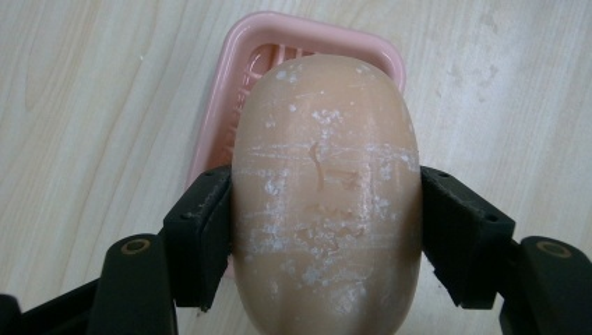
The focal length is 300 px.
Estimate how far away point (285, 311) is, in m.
0.073
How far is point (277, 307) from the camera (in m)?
0.074
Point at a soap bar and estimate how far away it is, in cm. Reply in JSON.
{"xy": [327, 183], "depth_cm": 7.5}
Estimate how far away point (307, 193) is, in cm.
7.5
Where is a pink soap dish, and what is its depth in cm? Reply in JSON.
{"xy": [272, 38], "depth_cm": 14.5}
